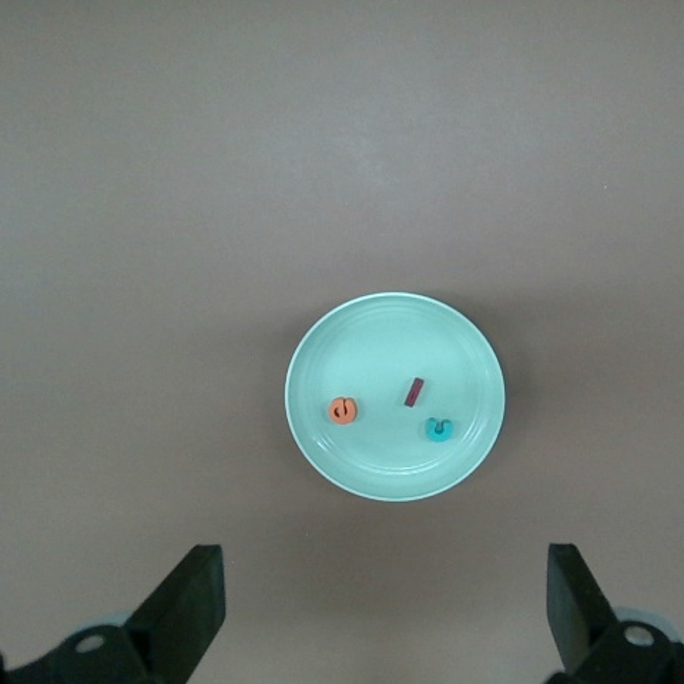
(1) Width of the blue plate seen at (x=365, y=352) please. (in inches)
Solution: 7.7 in.
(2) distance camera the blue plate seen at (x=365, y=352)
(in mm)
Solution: 507 mm.
